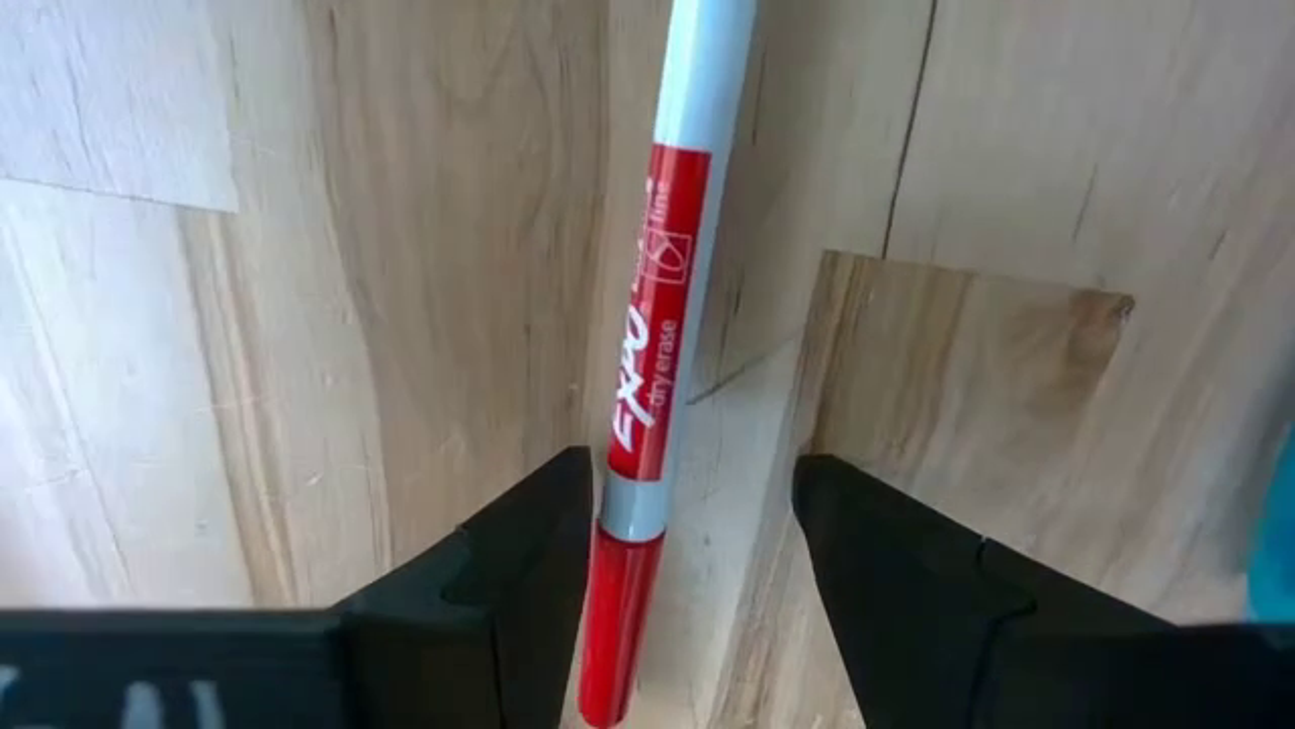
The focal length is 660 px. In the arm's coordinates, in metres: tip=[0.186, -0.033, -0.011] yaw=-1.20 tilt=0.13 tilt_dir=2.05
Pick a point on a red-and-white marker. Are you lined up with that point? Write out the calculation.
Red-and-white marker: at (658, 304)
Going straight down, the gripper lands at: (713, 480)
Offset right in the picture ≈ -0.007 m
Offset up in the picture ≈ 0.034 m
Picture right, in the arm's axes = (cos(yaw), sin(yaw)) = (cos(-1.20), sin(-1.20)) = (0.362, -0.932)
Picture up, in the arm's axes = (-sin(yaw), cos(yaw)) = (0.932, 0.362)
Move = offset right * picture right + offset up * picture up = -0.007 * (0.362, -0.932) + 0.034 * (0.932, 0.362) = (0.029, 0.019) m
New position = tip + move = (0.186, -0.033) + (0.029, 0.019) = (0.215, -0.014) m
Length of the move = sqrt(0.029^2 + 0.019^2) = 0.035 m
Lined up (within 0.02 m)? 0.035 >= 0.02, so no
